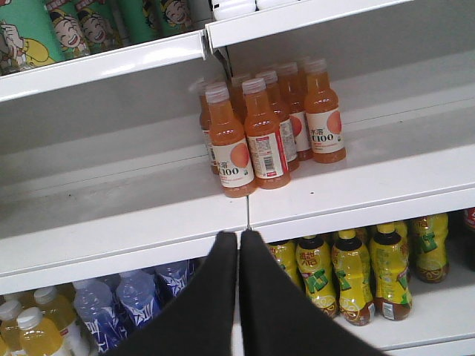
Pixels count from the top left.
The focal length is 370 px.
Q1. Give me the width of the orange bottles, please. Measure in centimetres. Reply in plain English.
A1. Best guess: 5.9 centimetres.

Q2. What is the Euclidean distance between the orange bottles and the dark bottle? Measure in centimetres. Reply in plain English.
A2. Around 51.5 centimetres, point to point.

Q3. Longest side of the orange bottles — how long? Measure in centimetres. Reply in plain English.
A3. It measures roughly 19.9 centimetres.

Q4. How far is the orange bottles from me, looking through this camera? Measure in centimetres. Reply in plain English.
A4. Maybe 63.6 centimetres.

